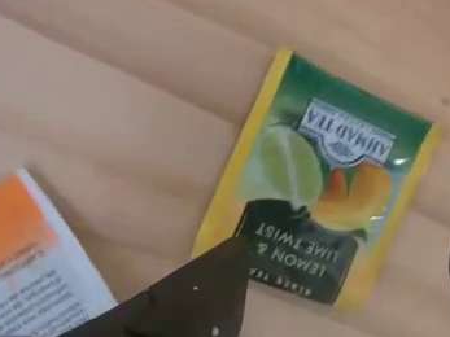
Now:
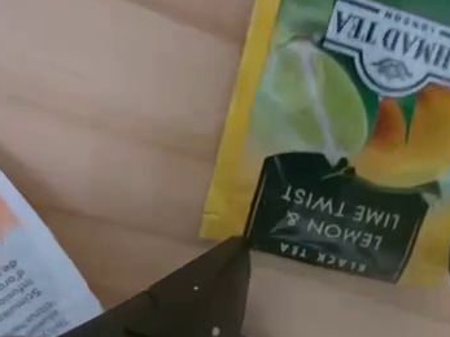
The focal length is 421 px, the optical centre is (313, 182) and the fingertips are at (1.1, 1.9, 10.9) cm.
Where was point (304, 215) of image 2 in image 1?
[271, 245]
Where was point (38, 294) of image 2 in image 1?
[71, 296]
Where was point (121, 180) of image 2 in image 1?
[138, 214]
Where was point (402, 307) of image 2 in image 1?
[335, 323]
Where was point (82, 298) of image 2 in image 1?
[104, 301]
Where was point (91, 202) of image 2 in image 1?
[114, 230]
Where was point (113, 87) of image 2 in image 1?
[140, 146]
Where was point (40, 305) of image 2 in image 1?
[71, 303]
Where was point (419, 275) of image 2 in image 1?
[348, 300]
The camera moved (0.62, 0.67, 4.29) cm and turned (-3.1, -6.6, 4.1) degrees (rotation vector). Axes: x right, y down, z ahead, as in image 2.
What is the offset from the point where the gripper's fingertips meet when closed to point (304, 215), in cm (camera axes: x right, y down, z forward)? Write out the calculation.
Match in image 1: (271, 245)
Lens distortion: small
With the camera's turn undone = (271, 245) rotated by (3.1, 6.6, -4.1) degrees = (323, 223)
Parallax in x = 323 - 304 = 19 px
Pixels from centre = 323 - 313 = 10 px
Depth = (focal length · move right - pixels from centre · move ahead) / parallax = (421 · 0.62 - 10 · 4.29) / 19 = (261.02 - 42.9) / 19 = 218.12 / 19 = 11.5 cm
Right of the camera = (x - centre x) · depth / focal length = (304 - 313) · 11.5 / 421 = -0.2 cm
Down from the camera = (y - centre y) · depth / focal length = (215 - 182) · 11.5 / 421 = 0.9 cm
Offset = (right, down, depth) - fingertips = (-0.2, 0.9, 11.5) - (1.1, 1.9, 10.9) = (-1.3, -1.0, 0.6) cm
Would the fingertips close on that exact spot? maybe
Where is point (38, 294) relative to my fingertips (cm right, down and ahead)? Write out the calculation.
Match in image 1: (71, 296)
Lens distortion: small
With the camera's turn undone = (71, 296) rotated by (3.1, 6.6, -4.1) degrees = (142, 280)
Parallax in x = 142 - 38 = 104 px
Pixels from centre = 142 - 313 = -171 px
Depth = (focal length · move right - pixels from centre · move ahead) / parallax = (421 · 0.62 - (-171) · 4.29) / 104 = (261.02 - (-733.59)) / 104 = 994.61 / 104 = 9.6 cm
Right of the camera = (x - centre x) · depth / focal length = (38 - 313) · 9.6 / 421 = -6.3 cm
Down from the camera = (y - centre y) · depth / focal length = (294 - 182) · 9.6 / 421 = 2.6 cm
Offset = (right, down, depth) - fingertips = (-6.3, 2.6, 9.6) - (1.1, 1.9, 10.9) = (-7.4, 0.7, -1.3) cm
Would the fingertips close on that exact spot? no
